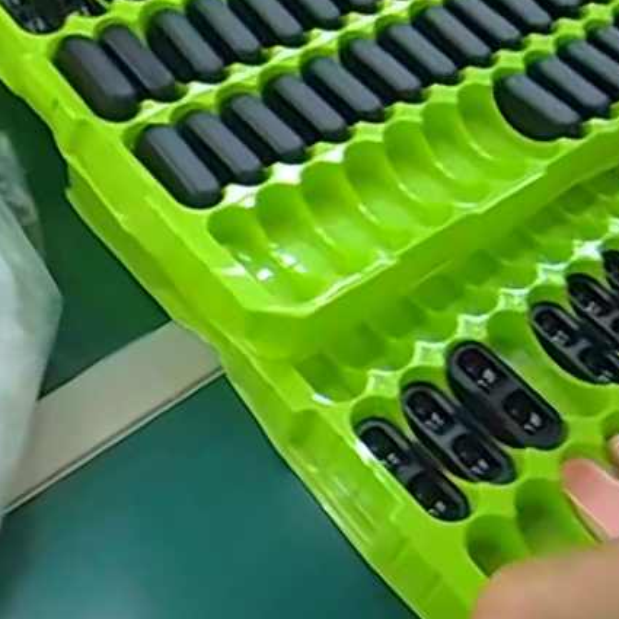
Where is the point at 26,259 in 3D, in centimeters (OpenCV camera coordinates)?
(-14.0, -2.5, 43.5)

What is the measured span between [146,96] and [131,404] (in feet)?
0.568

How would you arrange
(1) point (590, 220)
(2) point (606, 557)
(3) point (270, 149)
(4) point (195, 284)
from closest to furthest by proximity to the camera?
1. (2) point (606, 557)
2. (4) point (195, 284)
3. (3) point (270, 149)
4. (1) point (590, 220)

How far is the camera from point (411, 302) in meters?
0.482

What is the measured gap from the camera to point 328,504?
410mm

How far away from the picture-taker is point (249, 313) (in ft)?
1.348

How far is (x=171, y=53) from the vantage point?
1.663ft

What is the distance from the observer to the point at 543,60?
0.558 meters

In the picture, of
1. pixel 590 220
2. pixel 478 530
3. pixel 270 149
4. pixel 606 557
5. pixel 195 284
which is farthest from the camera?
pixel 590 220

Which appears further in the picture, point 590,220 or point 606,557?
point 590,220

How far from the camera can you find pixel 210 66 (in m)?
0.507

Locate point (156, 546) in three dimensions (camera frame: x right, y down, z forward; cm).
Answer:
(-7.4, 11.4, 42.6)

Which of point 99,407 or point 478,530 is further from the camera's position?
point 99,407

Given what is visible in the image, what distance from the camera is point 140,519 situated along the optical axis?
0.431m

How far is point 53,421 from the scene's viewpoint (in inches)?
17.60

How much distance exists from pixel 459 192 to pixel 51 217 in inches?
9.75

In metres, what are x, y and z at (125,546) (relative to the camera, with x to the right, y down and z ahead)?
(-0.088, 0.114, 0.426)

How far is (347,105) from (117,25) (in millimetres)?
142

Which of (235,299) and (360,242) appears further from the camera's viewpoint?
(360,242)

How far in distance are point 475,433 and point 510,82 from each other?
0.236 metres

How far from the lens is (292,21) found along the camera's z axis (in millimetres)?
538

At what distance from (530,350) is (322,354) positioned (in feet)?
0.372

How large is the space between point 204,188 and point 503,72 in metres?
0.218
